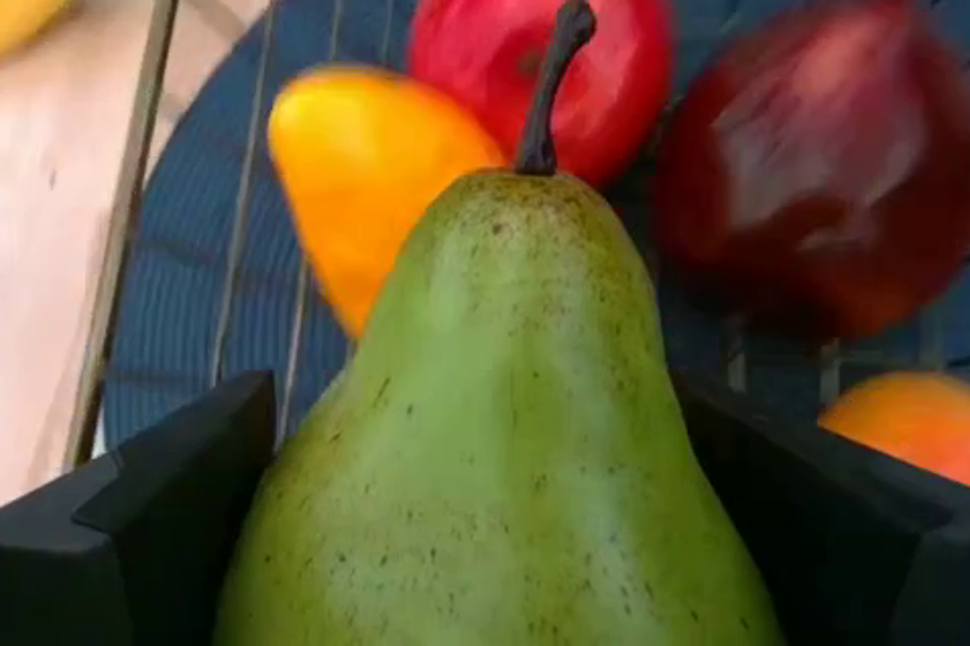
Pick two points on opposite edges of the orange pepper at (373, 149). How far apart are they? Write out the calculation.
Real size ≈ 5.1 cm
Endpoints: (299, 237), (427, 86)
Size in the image = √((427 - 299)² + (237 - 86)²) = 198 px
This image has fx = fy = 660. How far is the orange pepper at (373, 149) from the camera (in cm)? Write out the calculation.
Depth = focal length × real size / size in the image = 660 × 5.1 / 198 = 17.0 cm
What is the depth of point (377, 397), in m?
0.078
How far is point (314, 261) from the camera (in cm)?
17.8
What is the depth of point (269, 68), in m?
0.288
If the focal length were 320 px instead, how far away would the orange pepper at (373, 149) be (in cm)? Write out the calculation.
Depth = focal length × real size / size in the image = 320 × 5.1 / 198 = 8.2 cm
